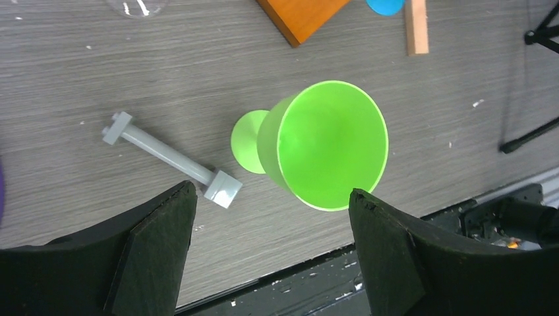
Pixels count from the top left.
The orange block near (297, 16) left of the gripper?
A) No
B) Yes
A) No
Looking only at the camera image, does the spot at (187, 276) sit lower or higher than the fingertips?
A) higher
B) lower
B) lower
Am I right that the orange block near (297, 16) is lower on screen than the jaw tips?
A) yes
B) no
B) no
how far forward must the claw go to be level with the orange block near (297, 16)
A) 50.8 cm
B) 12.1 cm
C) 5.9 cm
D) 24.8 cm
D) 24.8 cm
